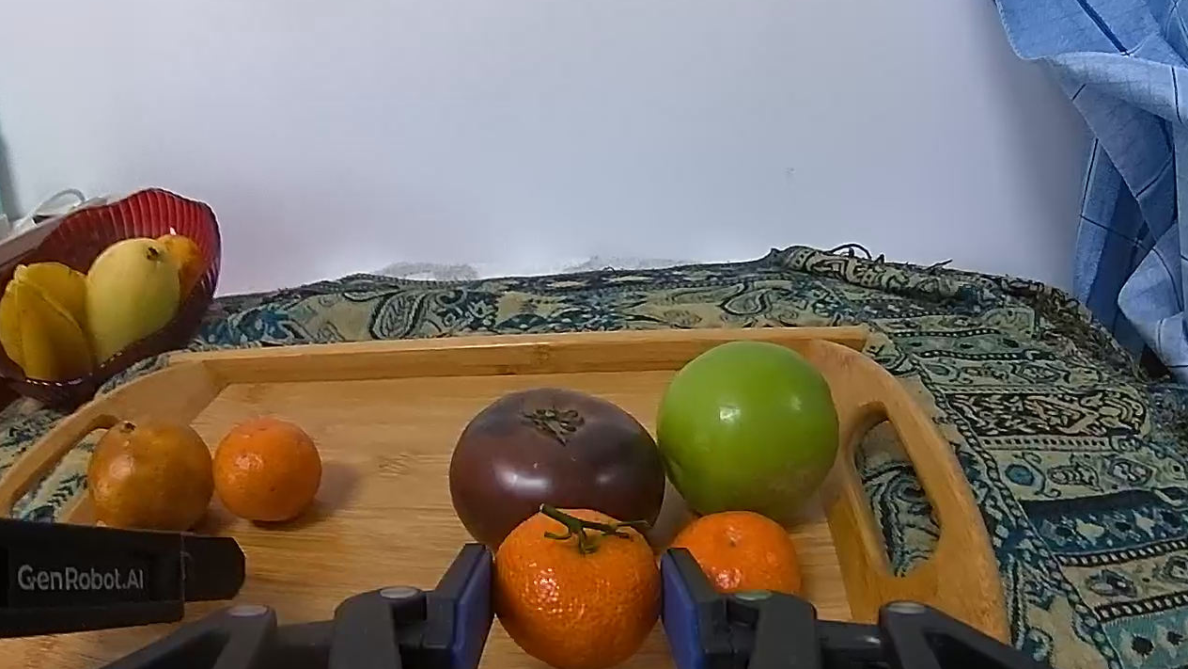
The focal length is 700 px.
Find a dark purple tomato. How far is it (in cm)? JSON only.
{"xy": [555, 465], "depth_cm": 19.7}
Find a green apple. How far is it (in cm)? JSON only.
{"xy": [748, 432], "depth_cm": 20.0}
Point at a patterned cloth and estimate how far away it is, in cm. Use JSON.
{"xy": [1103, 507], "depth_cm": 21.7}
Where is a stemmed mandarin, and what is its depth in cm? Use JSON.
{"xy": [577, 587], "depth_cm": 12.8}
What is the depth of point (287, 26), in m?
0.545
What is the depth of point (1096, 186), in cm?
47.9
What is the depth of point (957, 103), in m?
0.521
